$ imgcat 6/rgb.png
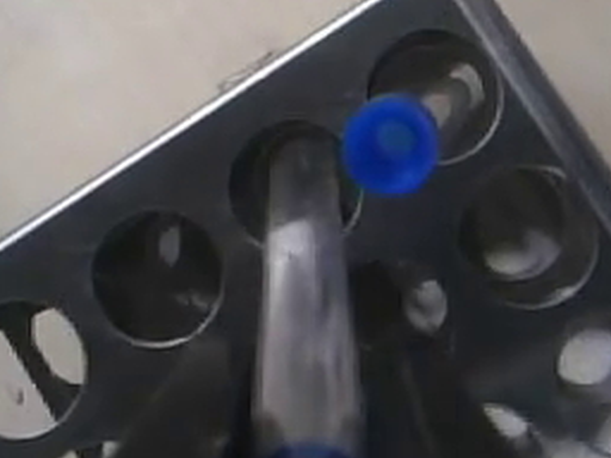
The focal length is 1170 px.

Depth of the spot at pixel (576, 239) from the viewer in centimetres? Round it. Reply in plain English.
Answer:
From the viewpoint of this photo, the spot at pixel (576, 239) is 18cm away.
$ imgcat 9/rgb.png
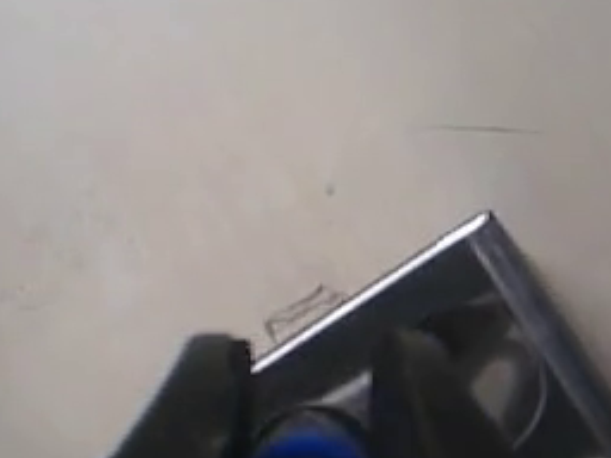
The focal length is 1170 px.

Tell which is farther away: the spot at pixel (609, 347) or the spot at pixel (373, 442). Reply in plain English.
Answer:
Ranking the spot at pixel (609, 347) and the spot at pixel (373, 442) by depth, the farther comes out as the spot at pixel (609, 347).
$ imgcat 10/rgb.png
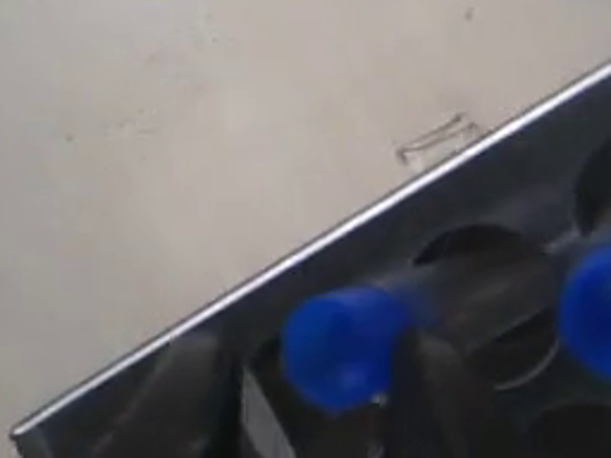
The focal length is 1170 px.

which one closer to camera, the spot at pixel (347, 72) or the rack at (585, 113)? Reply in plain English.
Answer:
The nearer to the camera, of the spot at pixel (347, 72) and the rack at (585, 113), is the rack at (585, 113).
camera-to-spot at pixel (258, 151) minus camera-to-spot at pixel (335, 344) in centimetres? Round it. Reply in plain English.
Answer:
The range offset of the spot at pixel (258, 151) beyond the spot at pixel (335, 344) is 13cm.
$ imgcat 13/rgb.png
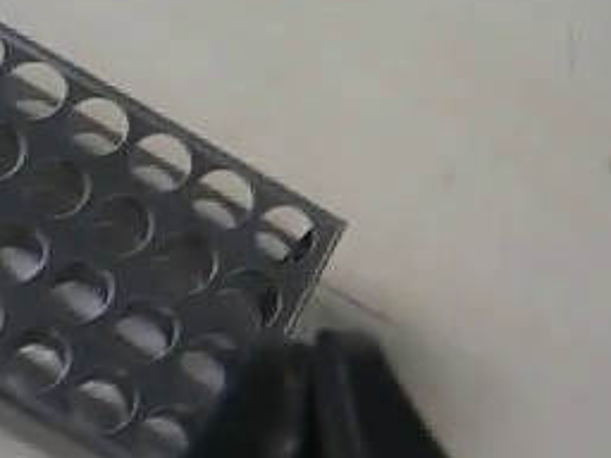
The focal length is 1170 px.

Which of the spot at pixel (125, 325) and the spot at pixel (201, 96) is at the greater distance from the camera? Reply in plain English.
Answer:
When the spot at pixel (125, 325) and the spot at pixel (201, 96) are compared by camera distance, the farther is the spot at pixel (201, 96).
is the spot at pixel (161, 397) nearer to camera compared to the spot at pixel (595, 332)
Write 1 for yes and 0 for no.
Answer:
1
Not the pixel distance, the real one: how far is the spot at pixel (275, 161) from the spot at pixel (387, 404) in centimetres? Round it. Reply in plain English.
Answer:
The vector from the spot at pixel (275, 161) to the spot at pixel (387, 404) has a length of 43cm.
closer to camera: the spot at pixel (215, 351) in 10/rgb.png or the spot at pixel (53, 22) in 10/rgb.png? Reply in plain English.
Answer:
The spot at pixel (215, 351) in 10/rgb.png and the spot at pixel (53, 22) in 10/rgb.png differ in depth, and the closer of them is the spot at pixel (215, 351) in 10/rgb.png.
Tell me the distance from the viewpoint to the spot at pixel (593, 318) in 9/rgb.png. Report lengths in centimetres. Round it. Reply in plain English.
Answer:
The camera sees the spot at pixel (593, 318) in 9/rgb.png at a depth of 24cm.
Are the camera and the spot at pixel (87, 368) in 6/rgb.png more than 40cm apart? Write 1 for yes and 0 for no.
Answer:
0
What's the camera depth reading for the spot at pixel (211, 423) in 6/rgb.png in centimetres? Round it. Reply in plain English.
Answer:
The image puts the spot at pixel (211, 423) in 6/rgb.png at a depth of 10cm.
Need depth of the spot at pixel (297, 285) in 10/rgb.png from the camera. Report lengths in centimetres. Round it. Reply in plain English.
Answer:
Looking through the camera, the spot at pixel (297, 285) in 10/rgb.png is about 16cm away.
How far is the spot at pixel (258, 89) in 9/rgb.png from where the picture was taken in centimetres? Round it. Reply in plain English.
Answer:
The range from the camera to the spot at pixel (258, 89) in 9/rgb.png is 25cm.
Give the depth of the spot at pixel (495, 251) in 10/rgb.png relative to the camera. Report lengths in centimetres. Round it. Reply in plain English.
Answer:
The camera sees the spot at pixel (495, 251) in 10/rgb.png at a depth of 15cm.
